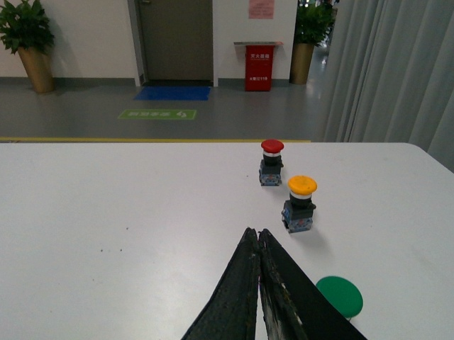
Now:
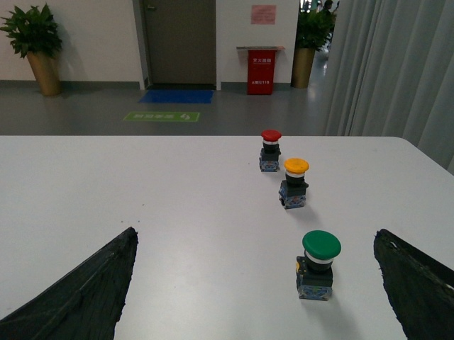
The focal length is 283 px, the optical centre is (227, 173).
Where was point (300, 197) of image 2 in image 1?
[306, 219]
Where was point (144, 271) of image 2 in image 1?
[124, 318]
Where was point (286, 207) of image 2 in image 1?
[290, 230]
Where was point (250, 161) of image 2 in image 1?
[248, 173]
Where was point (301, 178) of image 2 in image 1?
[308, 199]
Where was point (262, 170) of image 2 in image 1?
[262, 184]
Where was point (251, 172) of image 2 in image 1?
[250, 186]
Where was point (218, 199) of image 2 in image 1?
[212, 220]
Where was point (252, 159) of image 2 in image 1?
[251, 170]
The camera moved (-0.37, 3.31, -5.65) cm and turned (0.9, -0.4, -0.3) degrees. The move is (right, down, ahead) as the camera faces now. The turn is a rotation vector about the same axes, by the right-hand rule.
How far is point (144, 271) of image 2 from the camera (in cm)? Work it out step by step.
Match in image 1: (124, 318)
Lens distortion: small
Without the rotation = (124, 318) rotated by (-0.9, 0.4, 0.3) degrees = (125, 323)
Disparity in y = 323 - 271 = 52 px
Pixels from centre = 323 - 173 = 150 px
Depth = (focal length * move down - pixels from centre * move ahead) / disparity = (283 * 3.31 - 150 * (-5.65)) / 52 = (936.73 - (-847.5)) / 52 = 1784.23 / 52 = 34.3 cm
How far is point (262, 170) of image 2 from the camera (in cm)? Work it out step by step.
Match in image 1: (262, 184)
Lens distortion: small
Without the rotation = (262, 184) rotated by (-0.9, 0.4, 0.3) degrees = (264, 189)
Disparity in y = 189 - 170 = 19 px
Pixels from centre = 189 - 173 = 16 px
Depth = (focal length * move down - pixels from centre * move ahead) / disparity = (283 * 3.31 - 16 * (-5.65)) / 19 = (936.73 - (-90.4)) / 19 = 1027.13 / 19 = 54.1 cm
